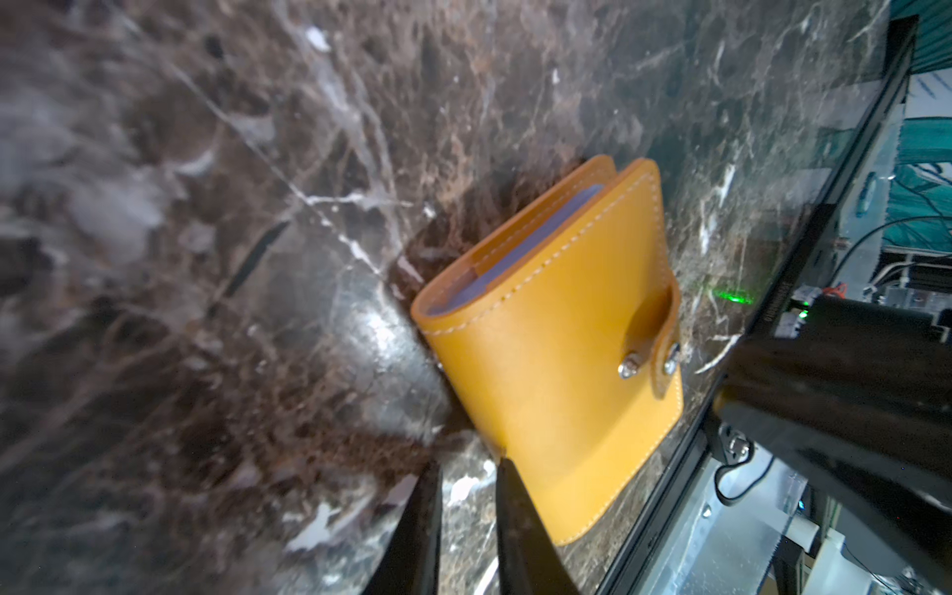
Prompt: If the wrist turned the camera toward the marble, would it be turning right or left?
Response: left

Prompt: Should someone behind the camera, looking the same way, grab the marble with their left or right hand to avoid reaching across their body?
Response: left

